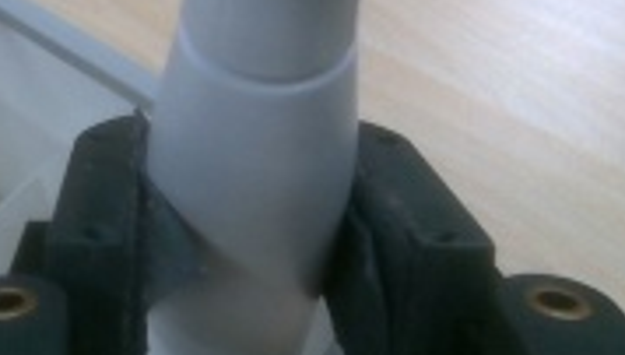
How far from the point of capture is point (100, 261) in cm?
7.0

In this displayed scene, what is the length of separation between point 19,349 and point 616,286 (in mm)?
236

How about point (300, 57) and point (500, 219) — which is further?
point (500, 219)

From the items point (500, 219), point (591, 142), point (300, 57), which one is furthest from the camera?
point (591, 142)

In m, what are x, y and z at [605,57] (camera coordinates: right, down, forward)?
(0.112, -0.048, 0.322)

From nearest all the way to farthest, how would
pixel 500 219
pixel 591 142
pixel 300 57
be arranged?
pixel 300 57 < pixel 500 219 < pixel 591 142

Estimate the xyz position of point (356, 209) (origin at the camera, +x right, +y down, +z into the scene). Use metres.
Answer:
(0.005, 0.004, 0.092)

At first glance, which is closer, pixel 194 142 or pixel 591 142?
pixel 194 142

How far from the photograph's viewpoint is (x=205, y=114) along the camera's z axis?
8.1 cm

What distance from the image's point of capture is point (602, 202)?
28.3 centimetres

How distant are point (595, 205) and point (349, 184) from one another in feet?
0.686

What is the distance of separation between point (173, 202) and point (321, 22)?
0.089 feet

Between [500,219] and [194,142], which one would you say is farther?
[500,219]

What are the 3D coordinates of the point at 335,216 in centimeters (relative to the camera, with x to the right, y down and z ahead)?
(0.2, 0.4, 9.2)

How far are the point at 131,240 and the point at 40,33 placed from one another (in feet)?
0.319

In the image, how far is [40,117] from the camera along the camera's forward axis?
0.624 feet

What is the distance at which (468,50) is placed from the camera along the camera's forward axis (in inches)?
12.54

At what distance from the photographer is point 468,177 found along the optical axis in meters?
0.283

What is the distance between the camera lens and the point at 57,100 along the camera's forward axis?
0.175 meters

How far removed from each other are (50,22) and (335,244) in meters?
0.091

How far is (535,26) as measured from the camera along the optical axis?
0.329 m

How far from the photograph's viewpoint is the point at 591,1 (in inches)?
13.41
